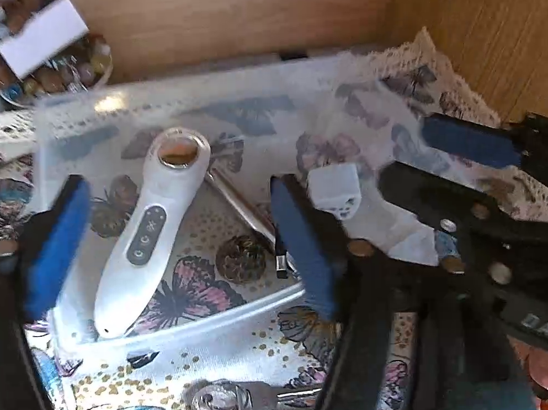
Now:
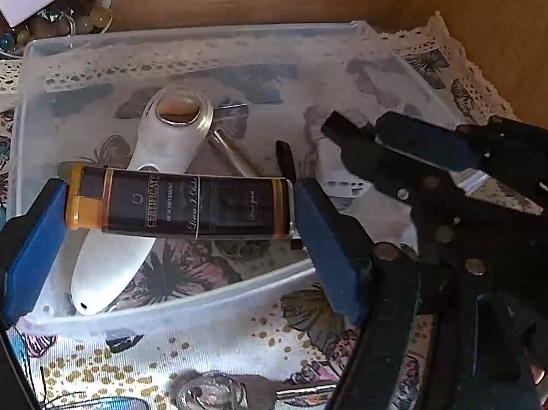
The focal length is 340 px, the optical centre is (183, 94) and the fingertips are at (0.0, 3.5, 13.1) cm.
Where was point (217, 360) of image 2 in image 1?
[224, 370]
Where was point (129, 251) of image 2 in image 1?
[143, 278]
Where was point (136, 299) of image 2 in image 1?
[151, 321]
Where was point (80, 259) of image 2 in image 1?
[101, 289]
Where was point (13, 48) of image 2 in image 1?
[22, 98]
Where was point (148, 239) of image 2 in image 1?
[158, 270]
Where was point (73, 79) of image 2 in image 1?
[80, 124]
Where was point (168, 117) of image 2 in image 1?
[169, 159]
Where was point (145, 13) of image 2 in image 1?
[143, 53]
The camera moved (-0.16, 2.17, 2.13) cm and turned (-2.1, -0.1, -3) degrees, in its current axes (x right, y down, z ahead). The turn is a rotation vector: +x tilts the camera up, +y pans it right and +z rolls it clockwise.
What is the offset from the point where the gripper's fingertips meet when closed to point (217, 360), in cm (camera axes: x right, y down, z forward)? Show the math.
In image 1: (224, 370)
Lens distortion: too large to triangulate
Depth: about 12.8 cm
Right of the camera: about 1.6 cm
Down from the camera: about 13.0 cm
From the fingertips = (right, down, depth) - fingertips = (1.6, 13.0, 12.8) - (0.0, 3.5, 13.1) = (1.6, 9.5, -0.3) cm
Between the fingers? no
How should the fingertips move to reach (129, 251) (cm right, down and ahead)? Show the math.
In image 1: (143, 278)
Lens distortion: too large to triangulate
Depth: about 15.4 cm
Right of the camera: about -2.6 cm
Down from the camera: about 7.8 cm
From the fingertips = (right, down, depth) - fingertips = (-2.6, 7.8, 15.4) - (0.0, 3.5, 13.1) = (-2.6, 4.3, 2.3) cm
Between the fingers? no
